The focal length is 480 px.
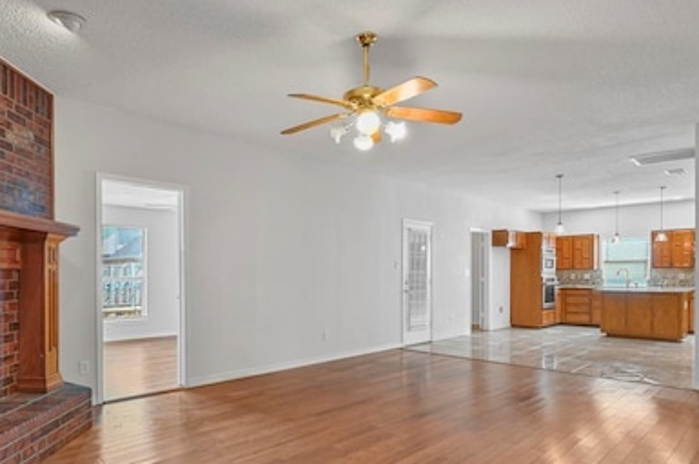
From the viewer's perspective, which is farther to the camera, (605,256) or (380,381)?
(605,256)

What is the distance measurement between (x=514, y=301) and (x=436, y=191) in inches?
143

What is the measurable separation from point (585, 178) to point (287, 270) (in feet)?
16.9

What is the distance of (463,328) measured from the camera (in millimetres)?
9211

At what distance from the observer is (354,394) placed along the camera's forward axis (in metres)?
4.67

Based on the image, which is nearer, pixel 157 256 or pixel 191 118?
pixel 191 118

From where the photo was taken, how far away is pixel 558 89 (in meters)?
4.25

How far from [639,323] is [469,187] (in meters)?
3.81

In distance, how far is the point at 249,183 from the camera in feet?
18.3

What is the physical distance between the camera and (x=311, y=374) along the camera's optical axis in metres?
5.55

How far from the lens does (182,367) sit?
474 centimetres

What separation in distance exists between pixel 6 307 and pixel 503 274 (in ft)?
31.0

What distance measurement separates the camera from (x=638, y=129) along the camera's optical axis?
5.48 m

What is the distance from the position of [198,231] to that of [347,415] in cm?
246

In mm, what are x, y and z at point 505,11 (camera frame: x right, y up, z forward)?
(856, 1223, 2979)

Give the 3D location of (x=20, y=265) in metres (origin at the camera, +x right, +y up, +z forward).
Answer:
(-2.42, -0.25, 3.30)

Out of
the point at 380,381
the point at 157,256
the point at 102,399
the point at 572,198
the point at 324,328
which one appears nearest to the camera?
the point at 102,399

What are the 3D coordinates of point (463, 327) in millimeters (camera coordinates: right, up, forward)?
(2101, -1836, 9223)

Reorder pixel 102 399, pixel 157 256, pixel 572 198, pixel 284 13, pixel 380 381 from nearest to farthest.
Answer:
pixel 284 13 → pixel 102 399 → pixel 380 381 → pixel 157 256 → pixel 572 198

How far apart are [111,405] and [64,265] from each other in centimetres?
133

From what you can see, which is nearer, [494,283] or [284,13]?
[284,13]

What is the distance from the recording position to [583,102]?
458 cm

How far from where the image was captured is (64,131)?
13.2 feet
